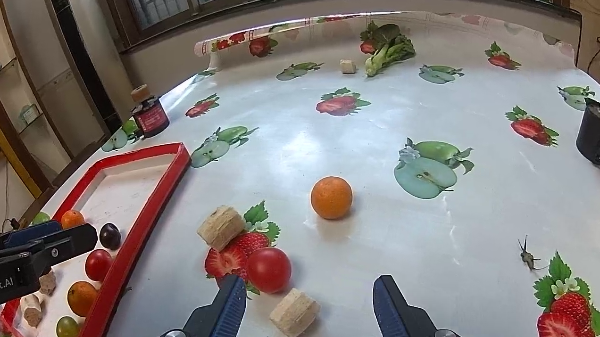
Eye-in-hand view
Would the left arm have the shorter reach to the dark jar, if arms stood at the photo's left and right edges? Yes.
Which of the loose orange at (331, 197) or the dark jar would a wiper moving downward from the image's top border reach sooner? The dark jar.
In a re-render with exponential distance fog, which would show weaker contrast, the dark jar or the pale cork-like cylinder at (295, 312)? The dark jar.
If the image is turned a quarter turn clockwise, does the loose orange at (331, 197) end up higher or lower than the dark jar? Lower.
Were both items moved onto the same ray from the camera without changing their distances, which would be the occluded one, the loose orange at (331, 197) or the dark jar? The dark jar.
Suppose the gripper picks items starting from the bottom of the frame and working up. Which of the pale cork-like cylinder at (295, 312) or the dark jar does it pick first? The pale cork-like cylinder.
